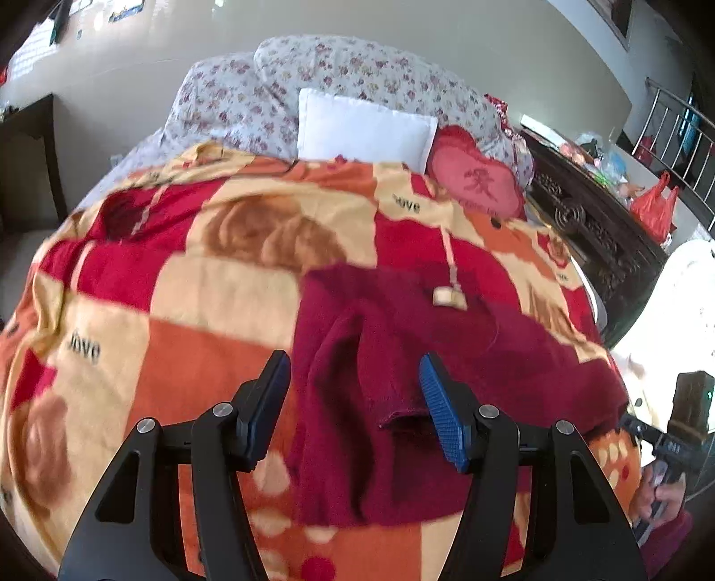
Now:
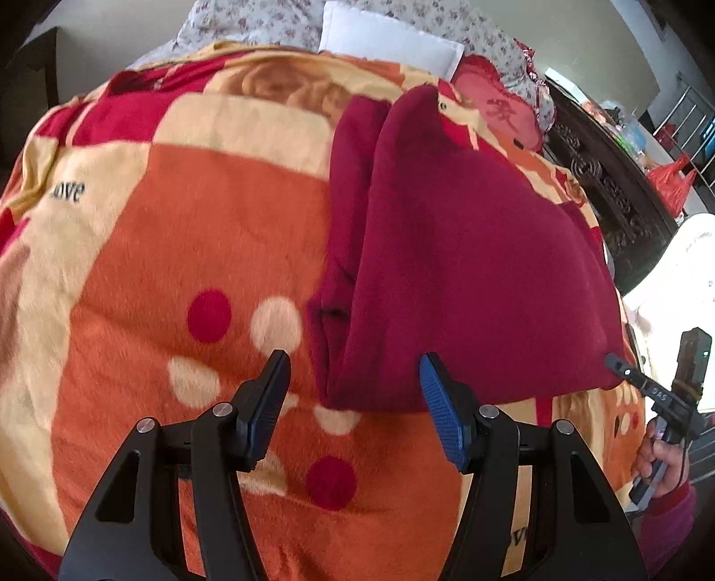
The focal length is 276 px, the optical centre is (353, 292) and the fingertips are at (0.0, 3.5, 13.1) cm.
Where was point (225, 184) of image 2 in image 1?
[217, 362]
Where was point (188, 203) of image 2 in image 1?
[191, 378]
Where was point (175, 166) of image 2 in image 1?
[173, 342]
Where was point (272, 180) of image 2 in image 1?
[254, 359]
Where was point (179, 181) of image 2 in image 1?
[179, 357]
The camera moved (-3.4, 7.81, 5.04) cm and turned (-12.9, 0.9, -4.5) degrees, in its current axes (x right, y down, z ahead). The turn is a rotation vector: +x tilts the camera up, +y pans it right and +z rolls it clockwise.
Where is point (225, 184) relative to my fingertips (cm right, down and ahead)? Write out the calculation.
Same point in image 1: (217, 362)
Lens distortion: too large to triangulate
Depth by eye: about 16.8 cm
Right of the camera: about -9.0 cm
Down from the camera: about -7.6 cm
From the fingertips = (right, down, depth) - fingertips = (-9.0, -7.6, 16.8) - (0.0, 3.5, 13.1) = (-9.0, -11.1, 3.7) cm
Between the fingers? no
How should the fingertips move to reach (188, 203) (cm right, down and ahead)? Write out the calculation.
Same point in image 1: (191, 378)
Lens distortion: too large to triangulate
Depth by eye: about 15.8 cm
Right of the camera: about -11.4 cm
Down from the camera: about -6.1 cm
From the fingertips = (right, down, depth) - fingertips = (-11.4, -6.1, 15.8) - (0.0, 3.5, 13.1) = (-11.4, -9.6, 2.7) cm
Between the fingers? no
